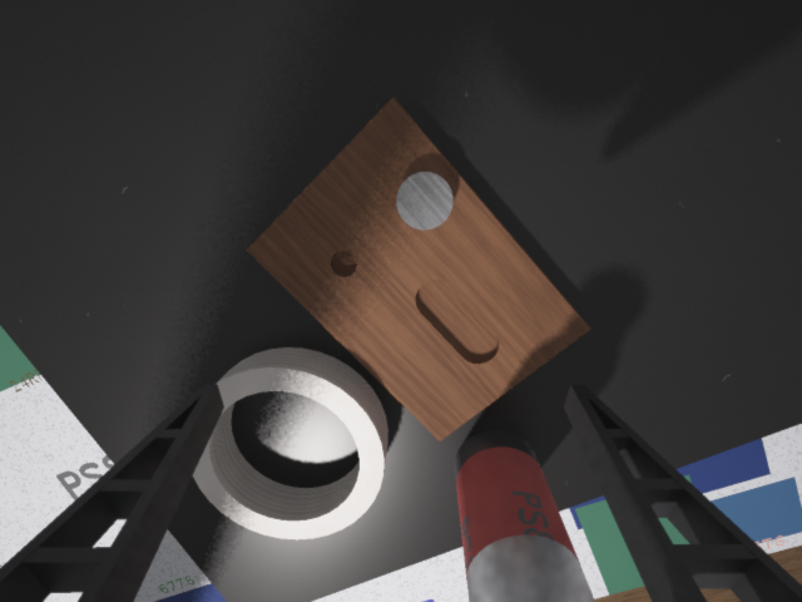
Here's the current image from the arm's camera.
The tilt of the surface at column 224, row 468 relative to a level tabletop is 90°.
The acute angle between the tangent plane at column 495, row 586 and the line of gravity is 22°.
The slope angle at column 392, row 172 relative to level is 0°.
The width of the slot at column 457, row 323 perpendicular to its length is 0.8 inches.
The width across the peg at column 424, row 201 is 0.9 inches.
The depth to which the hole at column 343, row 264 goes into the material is 0.2 inches.
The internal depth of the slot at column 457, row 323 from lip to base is 0.2 inches.
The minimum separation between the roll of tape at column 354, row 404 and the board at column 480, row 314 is 0.3 inches.
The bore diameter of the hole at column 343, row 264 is 0.5 inches.
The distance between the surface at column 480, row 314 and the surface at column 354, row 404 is 2.9 inches.
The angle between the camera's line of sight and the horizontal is 73°.
